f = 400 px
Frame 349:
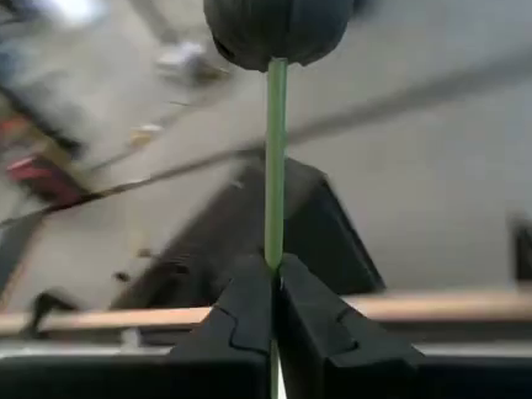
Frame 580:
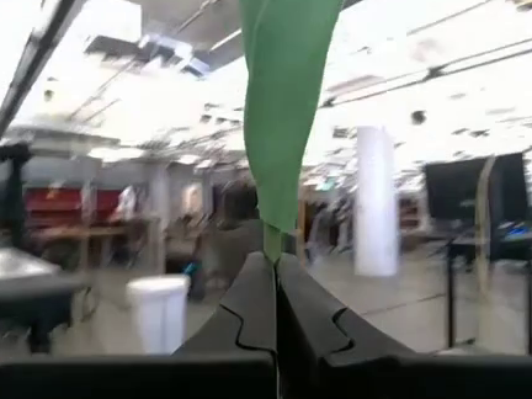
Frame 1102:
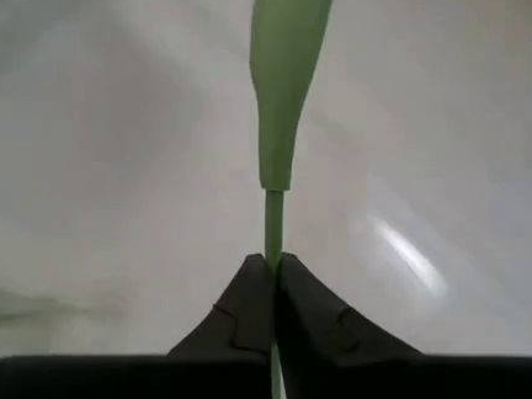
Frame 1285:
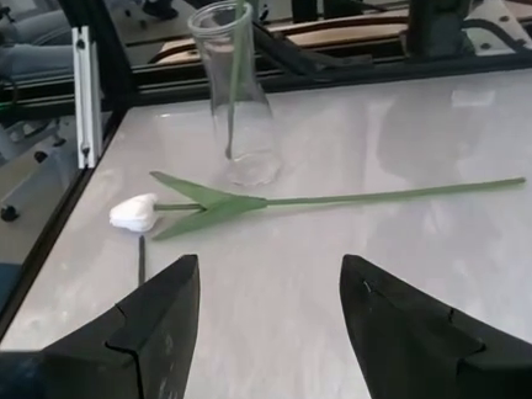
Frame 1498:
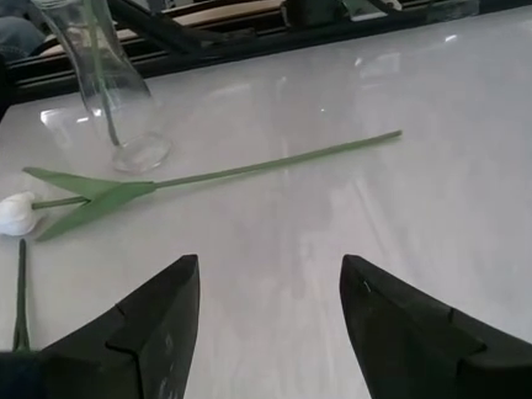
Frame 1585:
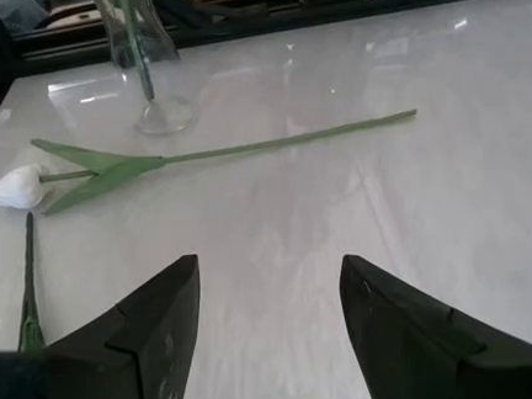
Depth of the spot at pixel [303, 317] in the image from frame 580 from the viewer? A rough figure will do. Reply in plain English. Looks like 7 centimetres.
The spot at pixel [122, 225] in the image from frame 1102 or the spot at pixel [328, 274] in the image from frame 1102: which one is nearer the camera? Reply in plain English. Closer: the spot at pixel [328, 274] in the image from frame 1102
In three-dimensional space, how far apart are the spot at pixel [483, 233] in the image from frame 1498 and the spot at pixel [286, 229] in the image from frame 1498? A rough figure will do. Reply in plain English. My estimate is 12 centimetres.
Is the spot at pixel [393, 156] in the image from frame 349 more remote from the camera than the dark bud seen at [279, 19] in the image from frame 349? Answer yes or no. yes
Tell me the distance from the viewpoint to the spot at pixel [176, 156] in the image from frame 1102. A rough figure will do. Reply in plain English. Close to 25 centimetres.
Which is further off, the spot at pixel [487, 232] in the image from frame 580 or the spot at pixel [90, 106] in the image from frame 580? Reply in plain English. The spot at pixel [90, 106] in the image from frame 580 lies farther out.
